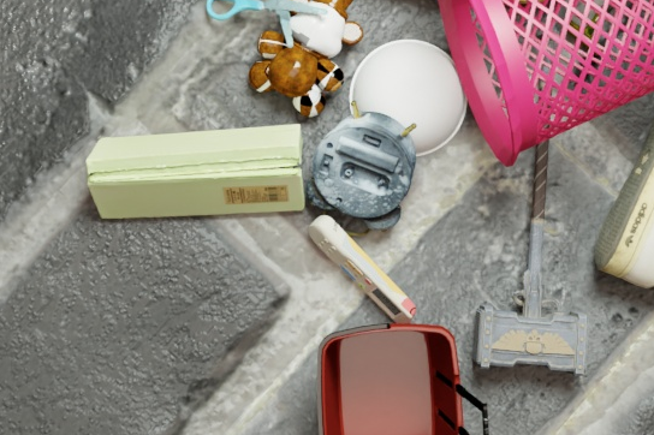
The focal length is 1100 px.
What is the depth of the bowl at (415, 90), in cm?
101.1
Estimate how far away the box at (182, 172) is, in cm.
97.9
